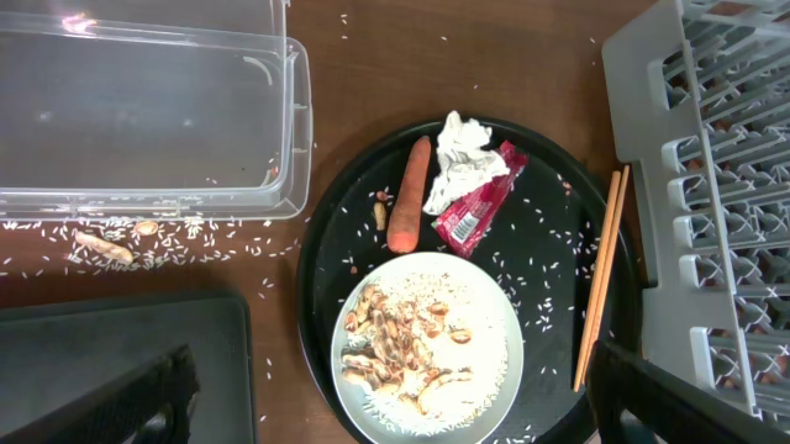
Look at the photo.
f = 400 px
Between the carrot and the round black tray near column 549, row 415, the one farther from the gripper's fingertips is the round black tray.
To line up with the gripper, the white tissue must be moved to the left in this image.
The correct sideways move for the gripper to line up with the beige scrap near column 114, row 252 is to the left.
To get to the spot where the red wrapper near column 462, row 223 is, the round black tray near column 549, row 415 should go, by the camera's axes, 4 in to the left, 8 in up and 0 in forward.
The round black tray near column 549, row 415 is the target; the vertical direction the beige scrap needs to travel in the image is down.
